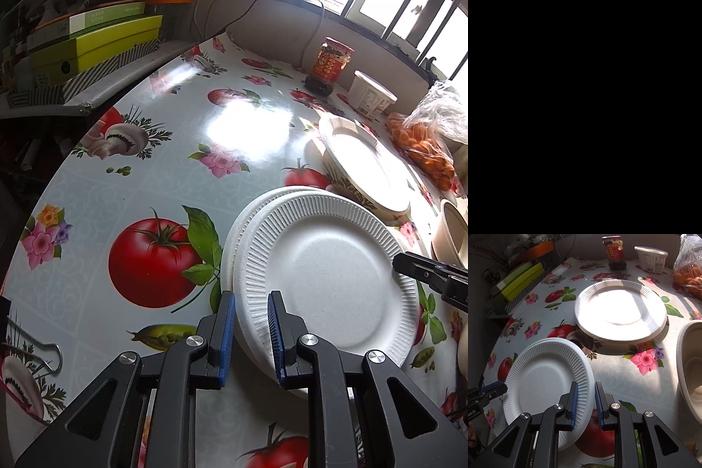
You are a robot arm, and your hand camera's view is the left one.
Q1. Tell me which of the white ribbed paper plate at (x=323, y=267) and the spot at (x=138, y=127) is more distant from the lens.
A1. The spot at (x=138, y=127), I'd say.

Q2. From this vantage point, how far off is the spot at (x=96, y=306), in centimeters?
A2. Its depth is about 12.3 cm.

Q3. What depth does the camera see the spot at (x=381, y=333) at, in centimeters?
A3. It's about 14.7 cm away.

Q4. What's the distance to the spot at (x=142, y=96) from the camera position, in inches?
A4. I'd say 9.0 in.

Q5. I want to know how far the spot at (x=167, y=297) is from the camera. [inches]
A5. Looks like 5.4 in.

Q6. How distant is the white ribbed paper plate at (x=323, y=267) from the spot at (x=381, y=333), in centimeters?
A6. 8.4 cm

